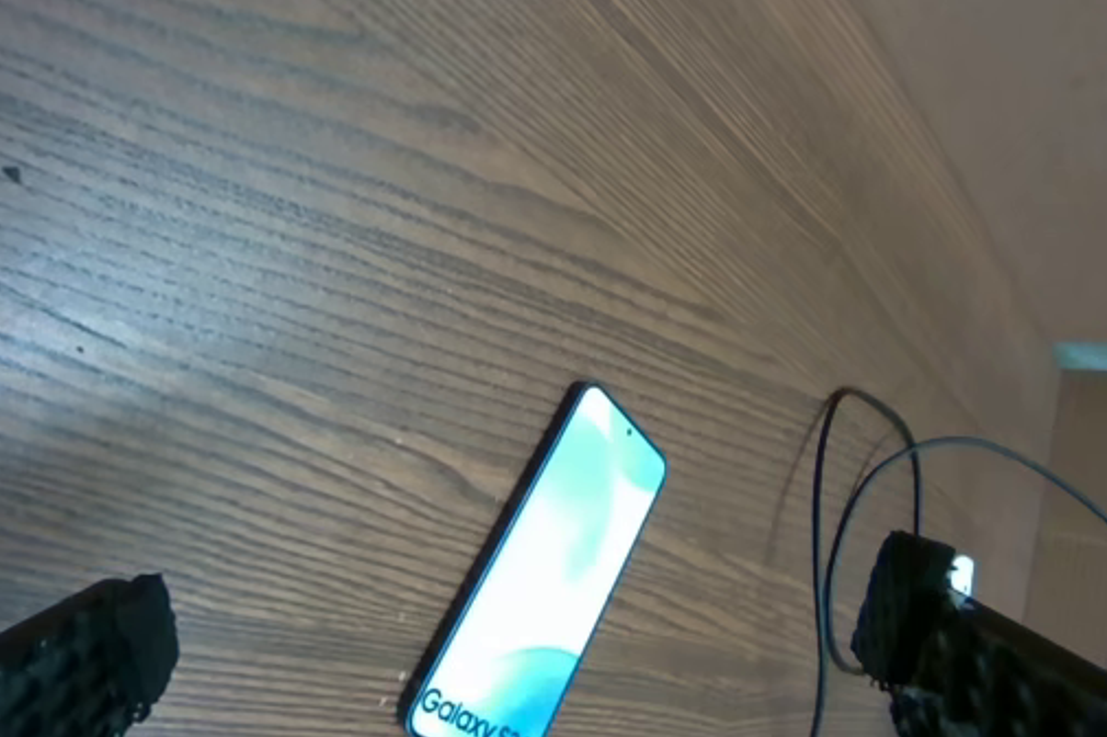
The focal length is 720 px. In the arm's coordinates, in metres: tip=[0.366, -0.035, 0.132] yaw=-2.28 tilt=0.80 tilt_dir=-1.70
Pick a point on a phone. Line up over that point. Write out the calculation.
Phone: pixel (487, 689)
Going straight down, the gripper lands at: (160, 461)
Error right in the image ~ 0.117 m
Error up in the image ~ -0.103 m
Image right, in the arm's axes = (cos(yaw), sin(yaw)) = (cos(-2.28), sin(-2.28)) = (-0.651, -0.759)
Image up, in the arm's axes = (-sin(yaw), cos(yaw)) = (0.759, -0.651)
Move = error right * image right + error up * image up = 0.117 * (-0.651, -0.759) + (-0.103) * (0.759, -0.651) = (-0.154, -0.022) m
Goal = tip + move = (0.366, -0.035) + (-0.154, -0.022) = (0.212, -0.057) m
Length of the move = sqrt((-0.154)**2 + (-0.022)**2) = 0.156 m
Already lined up (within 0.02 m)? 0.156 >= 0.02, so no
